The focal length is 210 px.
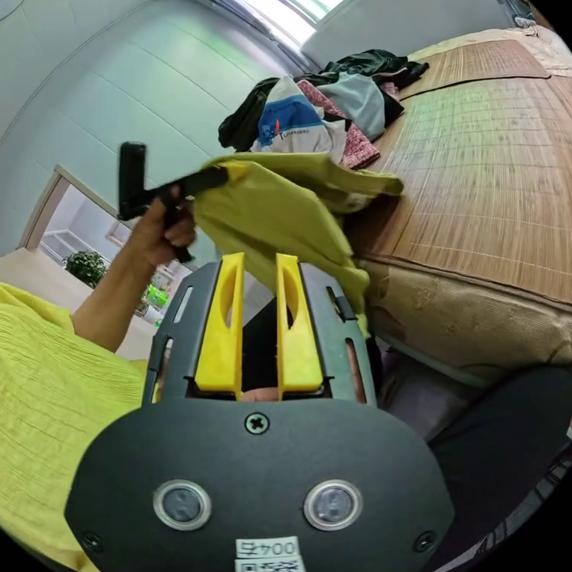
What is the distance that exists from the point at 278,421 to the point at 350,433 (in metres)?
0.019

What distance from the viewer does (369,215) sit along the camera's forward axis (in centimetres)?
45.3

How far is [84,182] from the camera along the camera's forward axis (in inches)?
51.99

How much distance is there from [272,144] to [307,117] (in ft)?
0.568

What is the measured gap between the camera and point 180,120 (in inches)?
62.85

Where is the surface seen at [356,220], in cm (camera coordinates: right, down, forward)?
(17.4, -15.4, 47.7)

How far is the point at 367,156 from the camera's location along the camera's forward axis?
55.8 cm

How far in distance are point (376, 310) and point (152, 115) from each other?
8.619 feet

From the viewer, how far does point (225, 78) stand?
161.6 cm

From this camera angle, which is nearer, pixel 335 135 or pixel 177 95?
pixel 335 135

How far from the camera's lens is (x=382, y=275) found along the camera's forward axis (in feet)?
1.185

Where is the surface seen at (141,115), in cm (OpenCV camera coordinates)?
(-148.9, -178.6, 137.0)

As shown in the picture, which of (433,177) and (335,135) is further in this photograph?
(335,135)

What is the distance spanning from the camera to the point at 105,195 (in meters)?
1.492

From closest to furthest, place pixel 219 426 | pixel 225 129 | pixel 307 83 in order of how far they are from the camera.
pixel 219 426, pixel 307 83, pixel 225 129

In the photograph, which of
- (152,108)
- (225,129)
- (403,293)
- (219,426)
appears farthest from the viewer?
(152,108)

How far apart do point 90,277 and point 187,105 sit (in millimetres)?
2533

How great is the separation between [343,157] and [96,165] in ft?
7.833

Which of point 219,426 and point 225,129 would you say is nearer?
point 219,426

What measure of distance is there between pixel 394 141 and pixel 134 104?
255.1 cm

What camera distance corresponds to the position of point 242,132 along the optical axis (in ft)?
2.625

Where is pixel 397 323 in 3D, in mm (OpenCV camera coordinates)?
(200, 68, 345)

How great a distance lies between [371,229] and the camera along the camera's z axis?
0.427m
